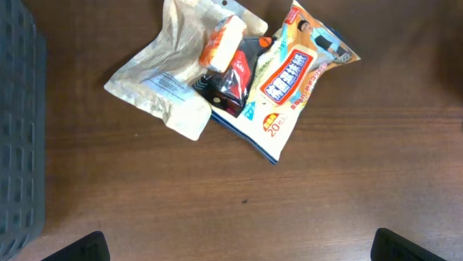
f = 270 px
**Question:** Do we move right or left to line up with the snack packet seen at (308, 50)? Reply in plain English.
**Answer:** The snack packet seen at (308, 50)? right.

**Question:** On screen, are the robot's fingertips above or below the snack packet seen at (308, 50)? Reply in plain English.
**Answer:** The robot's fingertips appear below the snack packet seen at (308, 50) in the 2D image.

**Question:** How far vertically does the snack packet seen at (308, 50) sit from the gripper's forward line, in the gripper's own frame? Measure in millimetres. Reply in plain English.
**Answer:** Around 30 mm up, I think.

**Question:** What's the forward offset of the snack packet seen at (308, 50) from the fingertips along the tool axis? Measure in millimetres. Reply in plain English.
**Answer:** The snack packet seen at (308, 50) is 337 mm ahead.

